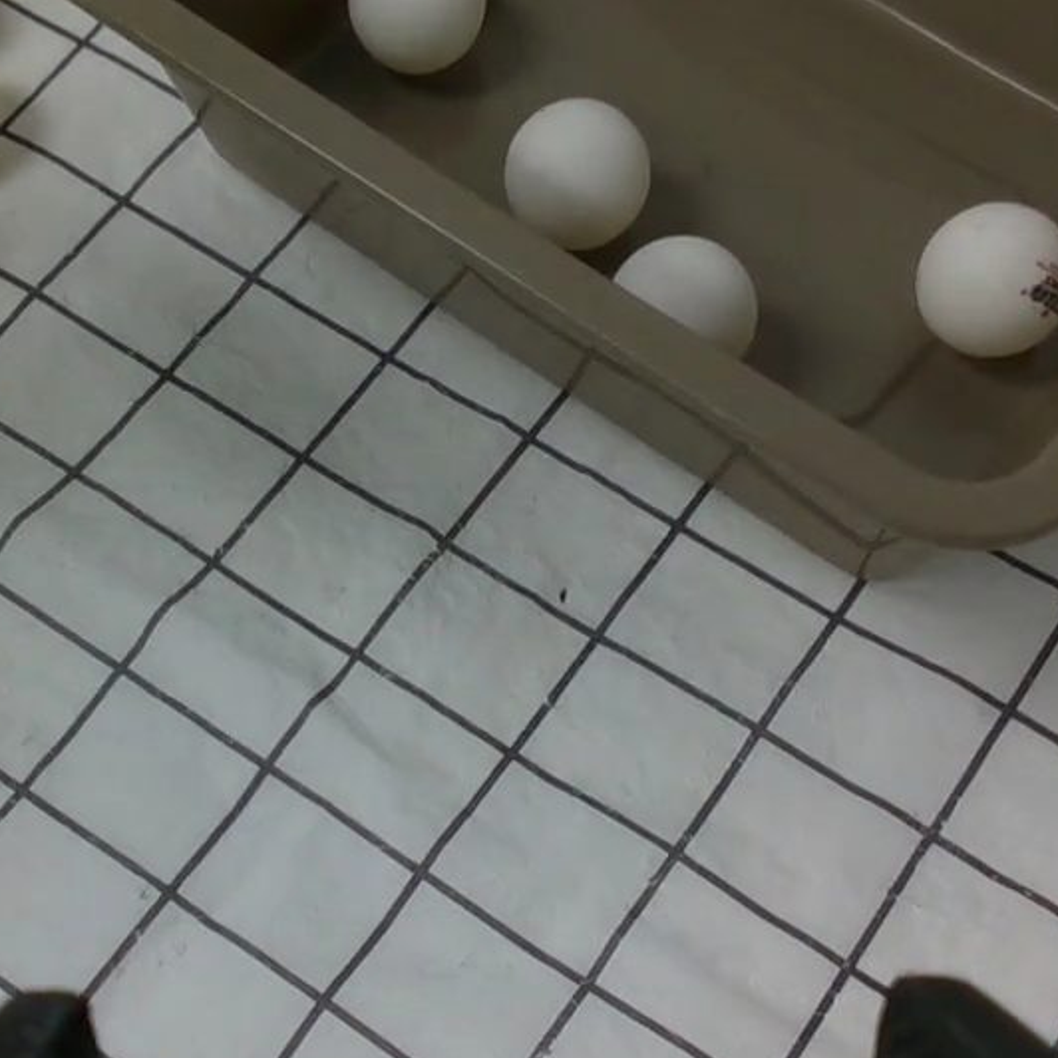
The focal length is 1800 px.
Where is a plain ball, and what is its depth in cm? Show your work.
Pixel: (581, 177)
Opposite edges: (515, 133), (640, 208)
Apparent size = √((640 − 515)² + (208 − 133)²) = 146 px
Physical size ≈ 4.0 cm
Distance = focal length × physical size / apparent size = 1800 × 4.0 / 146 = 49.3 cm
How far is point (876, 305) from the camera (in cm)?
50.5
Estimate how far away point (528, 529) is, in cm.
47.8
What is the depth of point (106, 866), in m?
0.441
